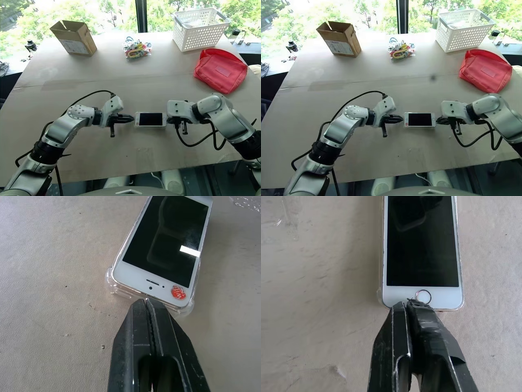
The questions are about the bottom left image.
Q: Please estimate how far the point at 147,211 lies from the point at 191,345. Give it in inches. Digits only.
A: 4.6
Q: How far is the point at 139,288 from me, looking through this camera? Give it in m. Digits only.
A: 0.108
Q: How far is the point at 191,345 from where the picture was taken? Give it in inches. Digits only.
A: 2.4
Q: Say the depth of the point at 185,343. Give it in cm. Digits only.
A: 6.2
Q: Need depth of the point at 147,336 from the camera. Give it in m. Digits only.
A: 0.061
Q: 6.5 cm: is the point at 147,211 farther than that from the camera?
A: yes
